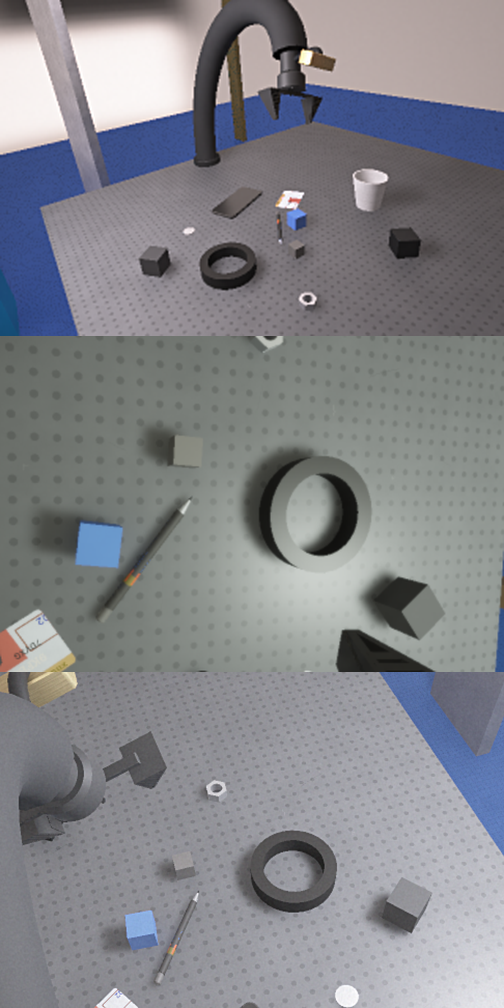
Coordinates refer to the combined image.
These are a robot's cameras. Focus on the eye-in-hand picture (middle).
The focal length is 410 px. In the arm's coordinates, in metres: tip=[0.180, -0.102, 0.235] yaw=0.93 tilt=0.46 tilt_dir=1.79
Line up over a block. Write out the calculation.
Block: at (98, 545)
Going straight down, the gripper lands at: (107, 543)
Gap right in the image ≈ -0.007 m
Gap up in the image ≈ -0.001 m
Image right, in the arm's axes = (cos(yaw), sin(yaw)) = (cos(0.93), sin(0.93)) = (0.598, 0.802)
Image up, in the arm's axes = (-sin(yaw), cos(yaw)) = (-0.802, 0.598)
Move = gap right · image right + gap up · image up = -0.007 · (0.598, 0.802) + (-0.001) · (-0.802, 0.598) = (-0.003, -0.006) m
Target = tip + move = (0.180, -0.102) + (-0.003, -0.006) = (0.177, -0.108) m
Length of the move = √((-0.003)² + (-0.006)²) = 0.007 m
Lined up before the move (within 0.02 m)? 0.007 < 0.02, so yes
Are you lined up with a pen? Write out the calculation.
Pen: at (142, 562)
Going straight down, the gripper lands at: (107, 543)
Gap right in the image ≈ 0.029 m
Gap up in the image ≈ -0.020 m
Image right, in the arm's axes = (cos(yaw), sin(yaw)) = (cos(0.93), sin(0.93)) = (0.598, 0.802)
Image up, in the arm's axes = (-sin(yaw), cos(yaw)) = (-0.802, 0.598)
Move = gap right · image right + gap up · image up = 0.029 · (0.598, 0.802) + (-0.020) · (-0.802, 0.598) = (0.033, 0.011) m
Target = tip + move = (0.180, -0.102) + (0.033, 0.011) = (0.213, -0.091) m
Length of the move = √(0.033² + 0.011²) = 0.035 m
Lined up (within 0.02 m)? 0.035 ≥ 0.02, so no
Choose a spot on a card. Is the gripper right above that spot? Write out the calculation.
Card: at (23, 663)
Going straight down, the gripper lands at: (107, 543)
Gap right in the image ≈ -0.064 m
Gap up in the image ≈ -0.098 m
Image right, in the arm's axes = (cos(yaw), sin(yaw)) = (cos(0.93), sin(0.93)) = (0.598, 0.802)
Image up, in the arm's axes = (-sin(yaw), cos(yaw)) = (-0.802, 0.598)
Move = gap right · image right + gap up · image up = -0.064 · (0.598, 0.802) + (-0.098) · (-0.802, 0.598) = (0.040, -0.110) m
Target = tip + move = (0.180, -0.102) + (0.040, -0.110) = (0.220, -0.212) m
Length of the move = √(0.040² + (-0.110)²) = 0.117 m
Lined up (within 0.02 m)? 0.117 ≥ 0.02, so no
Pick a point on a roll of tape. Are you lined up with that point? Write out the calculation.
Roll of tape: at (350, 514)
Going straight down, the gripper lands at: (107, 543)
Gap right in the image ≈ 0.231 m
Gap up in the image ≈ 0.019 m
Image right, in the arm's axes = (cos(yaw), sin(yaw)) = (cos(0.93), sin(0.93)) = (0.598, 0.802)
Image up, in the arm's axes = (-sin(yaw), cos(yaw)) = (-0.802, 0.598)
Move = gap right · image right + gap up · image up = 0.231 · (0.598, 0.802) + 0.019 · (-0.802, 0.598) = (0.123, 0.197) m
Target = tip + move = (0.180, -0.102) + (0.123, 0.197) = (0.303, 0.095) m
Length of the move = √(0.123² + 0.197²) = 0.232 m
Lined up (within 0.02 m)? 0.232 ≥ 0.02, so no
